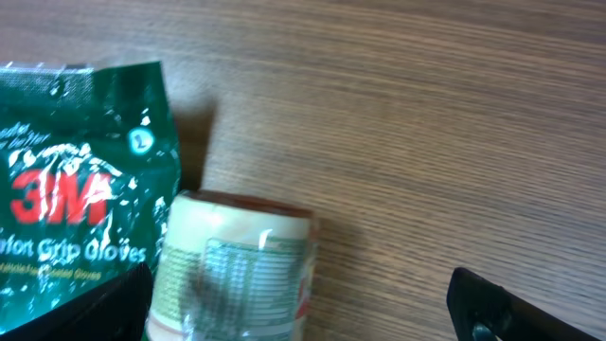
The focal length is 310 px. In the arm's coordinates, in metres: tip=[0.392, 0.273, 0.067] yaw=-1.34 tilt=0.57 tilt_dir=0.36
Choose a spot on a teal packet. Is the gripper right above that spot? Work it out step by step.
Teal packet: pixel (91, 169)
Going straight down, the gripper lands at: (305, 267)
Error right in the picture ≈ -0.127 m
Error up in the picture ≈ 0.044 m
Picture right, in the arm's axes = (cos(yaw), sin(yaw)) = (cos(-1.34), sin(-1.34)) = (0.229, -0.973)
Picture up, in the arm's axes = (-sin(yaw), cos(yaw)) = (0.973, 0.229)
Move = error right * picture right + error up * picture up = -0.127 * (0.229, -0.973) + 0.044 * (0.973, 0.229) = (0.014, 0.134) m
Target = tip + move = (0.392, 0.273) + (0.014, 0.134) = (0.406, 0.407) m
Distance to move = sqrt(0.014^2 + 0.134^2) = 0.135 m
Lined up (within 0.02 m)? 0.135 >= 0.02, so no
